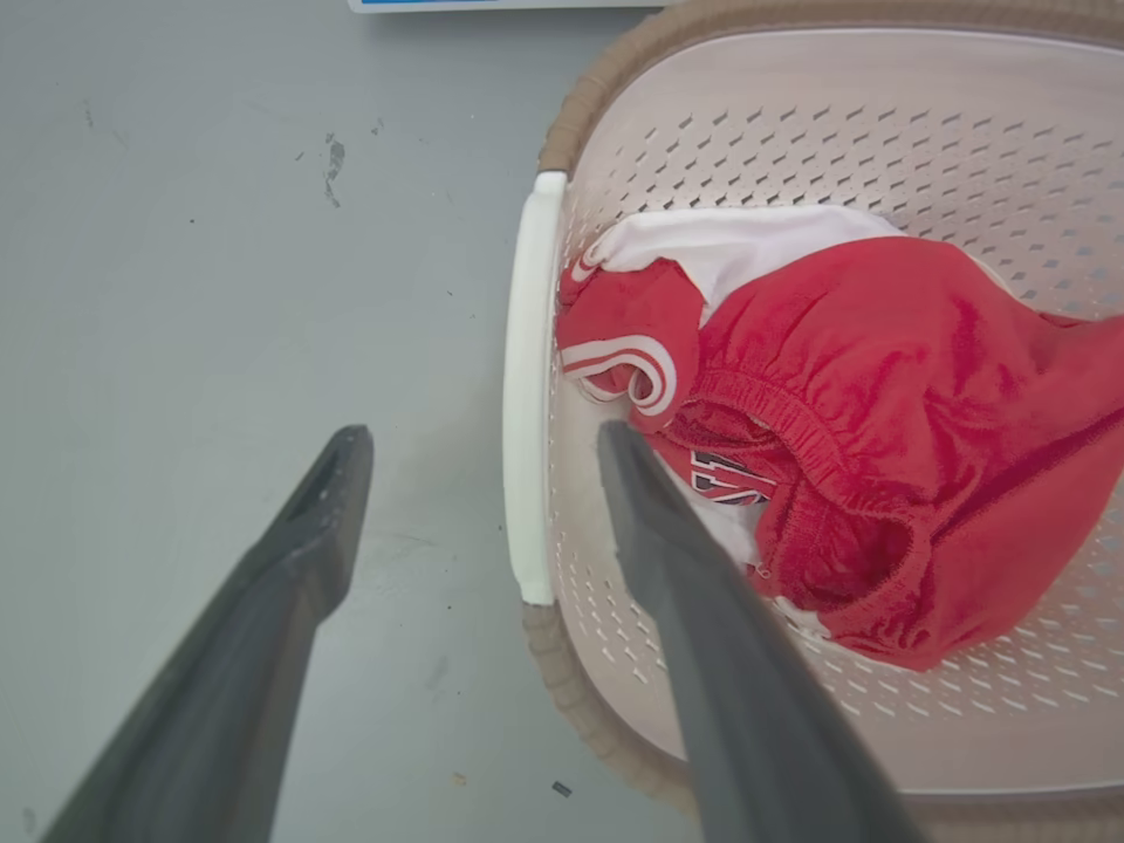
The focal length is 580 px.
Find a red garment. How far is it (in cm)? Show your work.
Pixel: (932, 408)
Opposite edges: (728, 299), (1086, 538)
Apparent size = √((1086 − 728)² + (538 − 299)²) = 430 px
Physical size ≈ 19.0 cm
Distance from the camera = focal length × physical size ÷ apparent size = 580 × 19.0 ÷ 430 = 25.6 cm
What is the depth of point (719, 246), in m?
0.28
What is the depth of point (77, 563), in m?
0.33
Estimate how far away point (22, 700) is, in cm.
31.7
